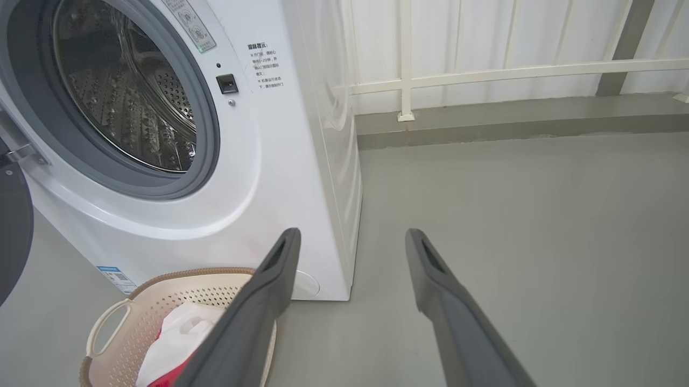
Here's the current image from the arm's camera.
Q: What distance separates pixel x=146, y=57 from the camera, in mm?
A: 685
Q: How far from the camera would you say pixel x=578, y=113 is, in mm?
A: 1070
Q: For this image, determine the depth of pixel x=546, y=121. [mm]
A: 1060
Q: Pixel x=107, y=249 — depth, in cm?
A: 57
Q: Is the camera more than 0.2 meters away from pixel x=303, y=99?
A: Yes.
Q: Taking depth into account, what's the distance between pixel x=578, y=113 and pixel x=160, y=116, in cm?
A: 155
